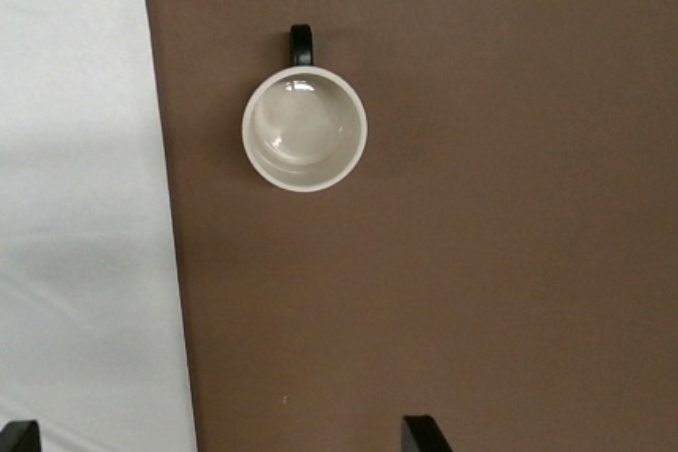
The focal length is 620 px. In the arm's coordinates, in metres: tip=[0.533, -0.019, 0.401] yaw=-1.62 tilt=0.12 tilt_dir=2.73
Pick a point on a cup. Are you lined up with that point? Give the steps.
Cup: at (303, 121)
Spot straight below the gripper: (266, 167)
Offset right in the image ≈ 0.034 m
Offset up in the image ≈ 0.042 m
Image right, in the arm's axes = (cos(yaw), sin(yaw)) = (cos(-1.62), sin(-1.62)) = (-0.049, -0.999)
Image up, in the arm's axes = (-sin(yaw), cos(yaw)) = (0.999, -0.049)
Move = offset right * image right + offset up * image up = 0.034 * (-0.049, -0.999) + 0.042 * (0.999, -0.049) = (0.040, -0.036) m
Target = tip + move = (0.533, -0.019) + (0.040, -0.036) = (0.573, -0.055) m
Length of the move = sqrt(0.040^2 + (-0.036)^2) = 0.054 m
Lined up (within 0.02 m)? 0.054 >= 0.02, so no
